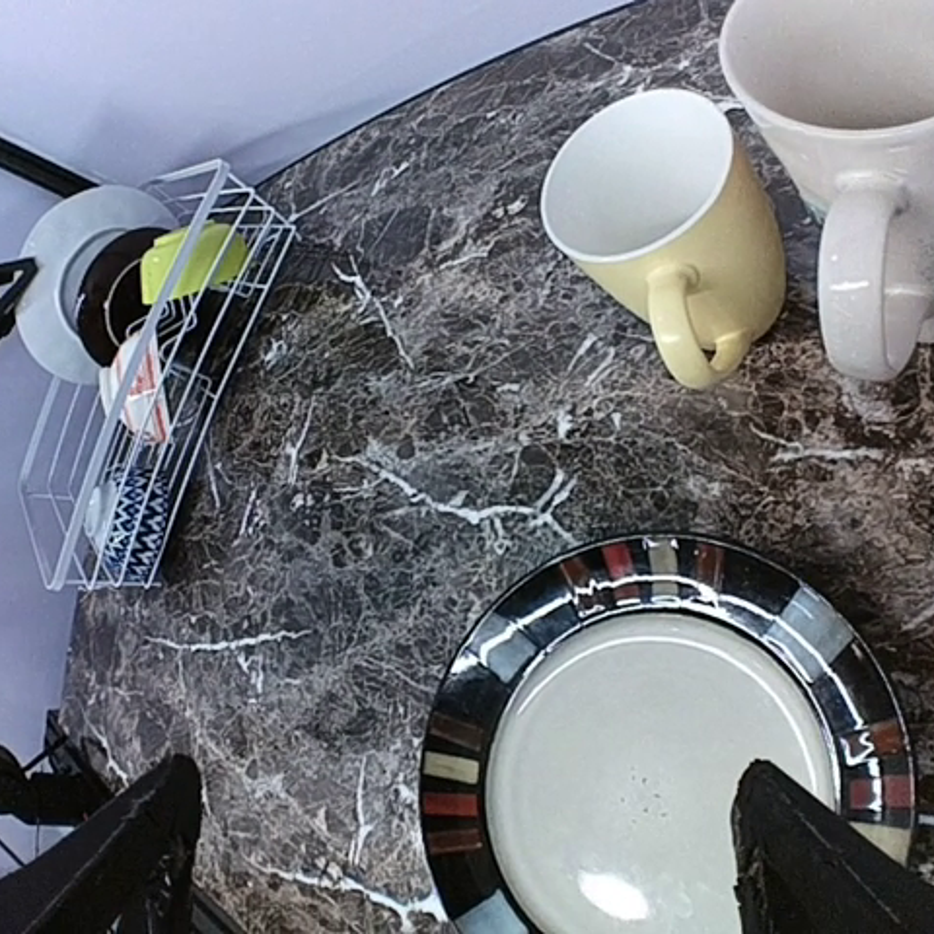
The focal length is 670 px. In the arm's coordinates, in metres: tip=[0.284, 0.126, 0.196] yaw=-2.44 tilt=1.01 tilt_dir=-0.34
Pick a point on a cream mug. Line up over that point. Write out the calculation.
Cream mug: pixel (654, 203)
Where the gripper would land: (764, 737)
Error right in the image ≈ 0.002 m
Error up in the image ≈ 0.209 m
Image right, in the arm's axes = (cos(yaw), sin(yaw)) = (cos(-2.44), sin(-2.44)) = (-0.764, -0.645)
Image up, in the arm's axes = (-sin(yaw), cos(yaw)) = (0.645, -0.764)
Move = error right × image right + error up × image up = 0.002 × (-0.764, -0.645) + 0.209 × (0.645, -0.764) = (0.133, -0.161) m
New position = tip + move = (0.284, 0.126) + (0.133, -0.161) = (0.417, -0.035) m
Length of the move = √(0.133² + (-0.161)²) = 0.209 m
Lined up before moving (within 0.02 m)? 0.209 ≥ 0.02, so no
